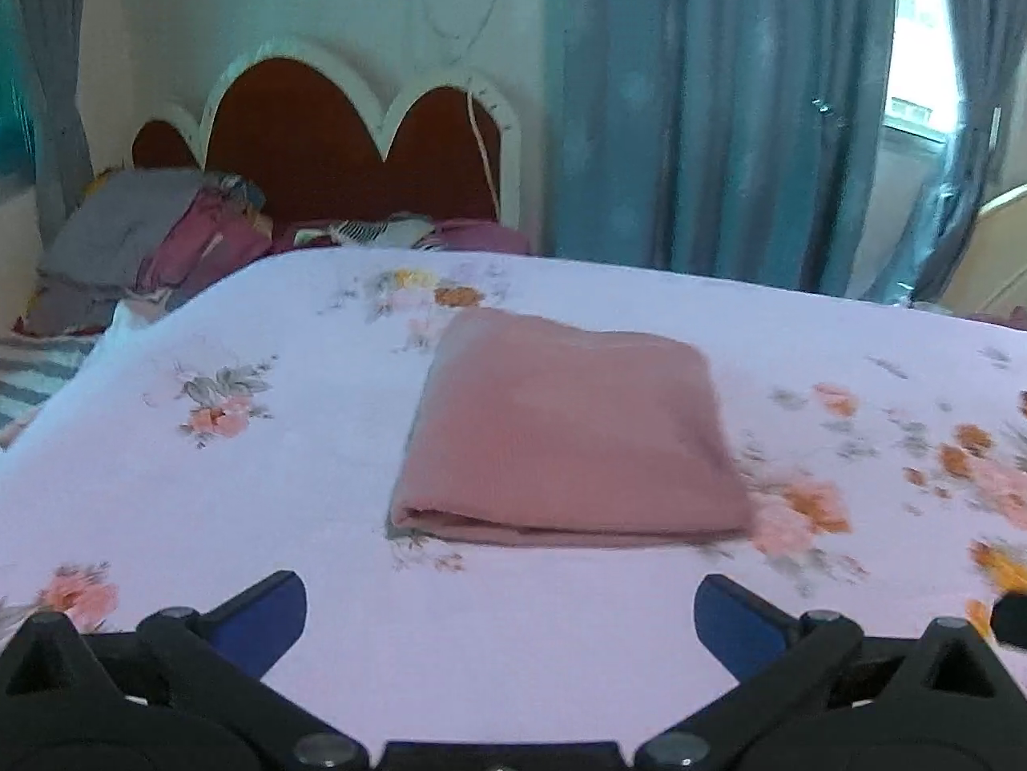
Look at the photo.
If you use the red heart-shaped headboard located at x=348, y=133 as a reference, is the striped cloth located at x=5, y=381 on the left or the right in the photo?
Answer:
left
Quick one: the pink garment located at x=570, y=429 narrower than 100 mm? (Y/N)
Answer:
N
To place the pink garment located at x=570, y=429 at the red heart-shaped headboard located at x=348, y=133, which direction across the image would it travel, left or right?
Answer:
left
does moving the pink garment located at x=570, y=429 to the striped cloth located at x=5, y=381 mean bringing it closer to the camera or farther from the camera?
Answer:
farther
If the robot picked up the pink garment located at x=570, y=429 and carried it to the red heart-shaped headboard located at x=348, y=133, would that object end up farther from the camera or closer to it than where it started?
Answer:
farther
